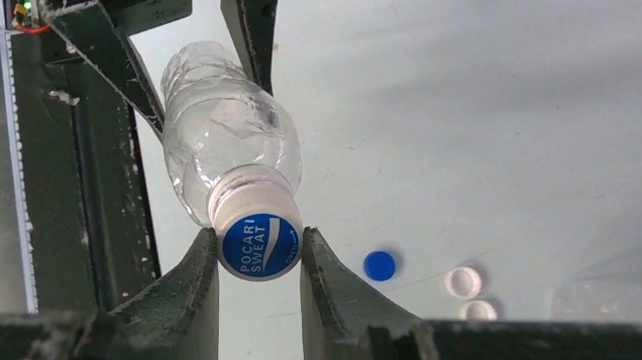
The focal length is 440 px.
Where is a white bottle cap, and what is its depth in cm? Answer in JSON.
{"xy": [252, 211], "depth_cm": 13.2}
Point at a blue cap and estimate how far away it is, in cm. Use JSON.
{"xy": [381, 266], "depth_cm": 43.0}
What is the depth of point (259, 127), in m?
0.17
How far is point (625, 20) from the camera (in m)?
0.49
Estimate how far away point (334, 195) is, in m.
0.45
